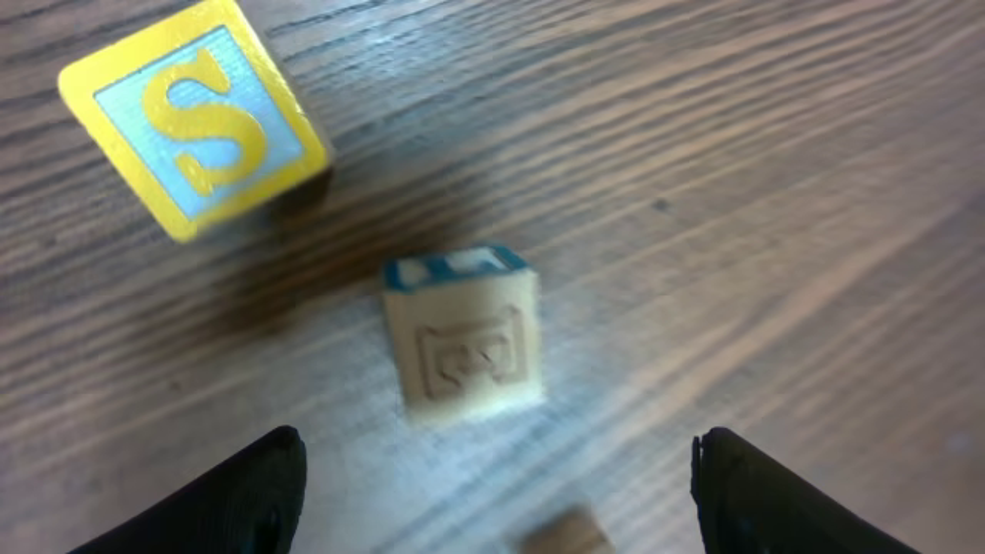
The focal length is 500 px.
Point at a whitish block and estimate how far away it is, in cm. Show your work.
Position in the image: (459, 299)
Edge pixels: (395, 346), (536, 323)
Apparent span = sqrt((536 - 395)^2 + (346 - 323)^2) = 143 px
True span ≈ 2.8 cm
Distance = focal length * true span / apparent span = 500 * 2.8 / 143 = 9.8 cm
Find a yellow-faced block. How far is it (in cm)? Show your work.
Position in the image: (179, 97)
Edge pixels: (119, 169), (275, 65)
Apparent span = sqrt((275 - 119)^2 + (169 - 65)^2) = 187 px
True span ≈ 2.9 cm
Distance = focal length * true span / apparent span = 500 * 2.9 / 187 = 7.8 cm
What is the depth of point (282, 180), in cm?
8.3
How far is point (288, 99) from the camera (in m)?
0.081
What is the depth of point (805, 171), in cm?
14.4
